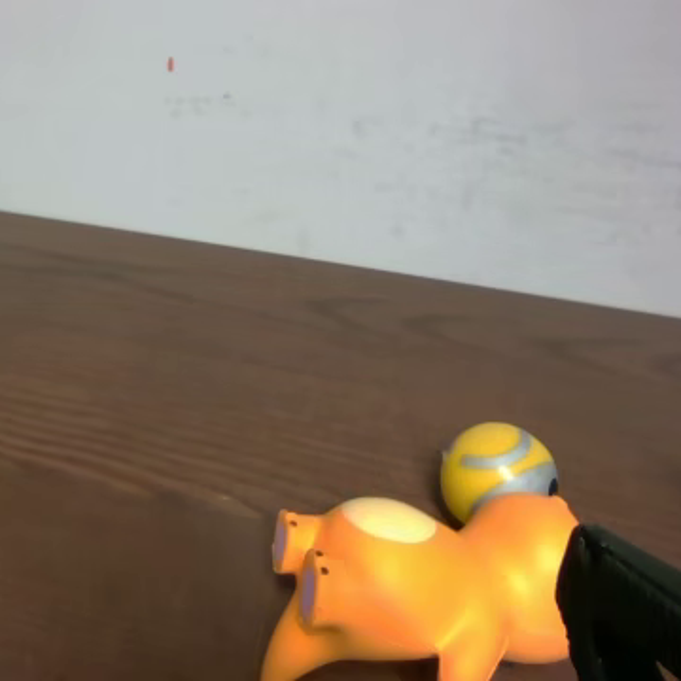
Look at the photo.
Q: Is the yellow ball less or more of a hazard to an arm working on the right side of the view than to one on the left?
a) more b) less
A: a
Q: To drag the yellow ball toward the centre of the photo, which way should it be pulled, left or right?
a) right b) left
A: b
